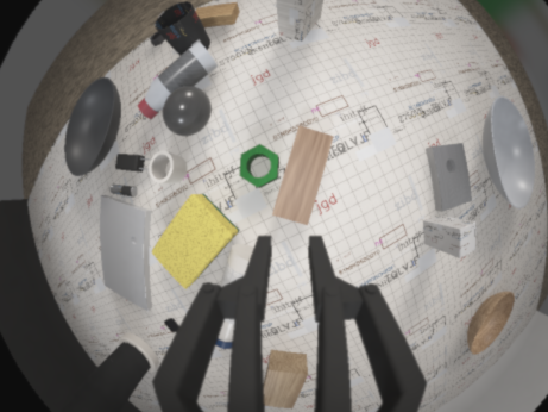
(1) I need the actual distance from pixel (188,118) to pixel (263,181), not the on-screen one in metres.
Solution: 0.10
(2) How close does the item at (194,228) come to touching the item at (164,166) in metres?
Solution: 0.03
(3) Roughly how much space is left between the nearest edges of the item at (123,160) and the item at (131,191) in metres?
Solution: 0.02
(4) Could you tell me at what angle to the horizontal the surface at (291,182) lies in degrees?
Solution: 0
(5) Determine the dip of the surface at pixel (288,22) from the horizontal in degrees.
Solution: 90
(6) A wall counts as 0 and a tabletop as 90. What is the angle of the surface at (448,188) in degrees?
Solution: 90
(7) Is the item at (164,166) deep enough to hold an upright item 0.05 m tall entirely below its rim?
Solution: Nope.
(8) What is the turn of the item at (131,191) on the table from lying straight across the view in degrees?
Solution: 6
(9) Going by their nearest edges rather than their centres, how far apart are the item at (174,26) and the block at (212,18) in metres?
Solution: 0.02
